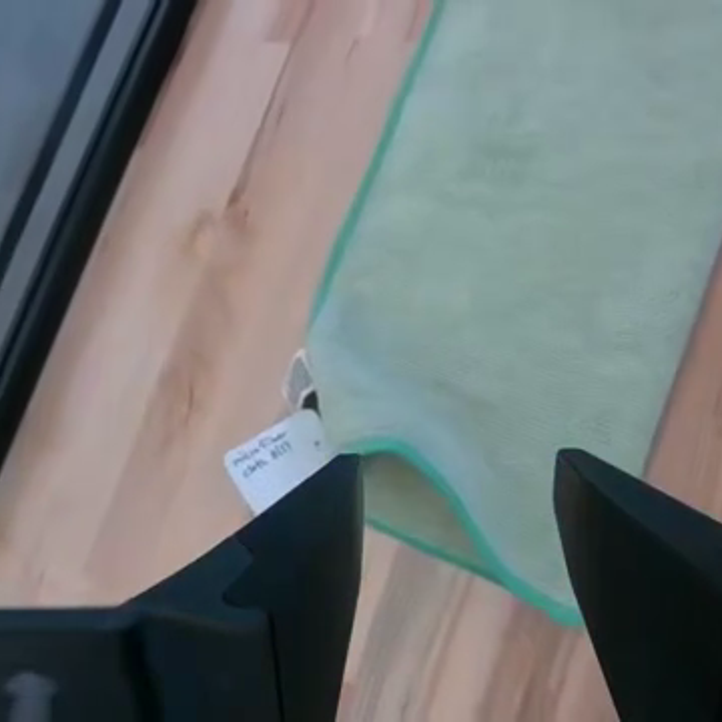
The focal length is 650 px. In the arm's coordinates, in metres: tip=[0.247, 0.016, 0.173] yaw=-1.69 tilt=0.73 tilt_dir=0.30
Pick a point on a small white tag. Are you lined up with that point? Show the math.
Small white tag: pixel (273, 460)
Going straight down, the gripper lands at: (569, 536)
Error right in the image ≈ -0.132 m
Error up in the image ≈ 0.037 m
Image right, in the arm's axes = (cos(yaw), sin(yaw)) = (cos(-1.69), sin(-1.69)) = (-0.119, -0.993)
Image up, in the arm's axes = (-sin(yaw), cos(yaw)) = (0.993, -0.119)
Move = error right · image right + error up · image up = -0.132 · (-0.119, -0.993) + 0.037 · (0.993, -0.119) = (0.052, 0.127) m
Target = tip + move = (0.247, 0.016) + (0.052, 0.127) = (0.299, 0.143) m
Distance to move = √(0.052² + 0.127²) = 0.137 m
Lined up (within 0.02 m)? 0.137 ≥ 0.02, so no
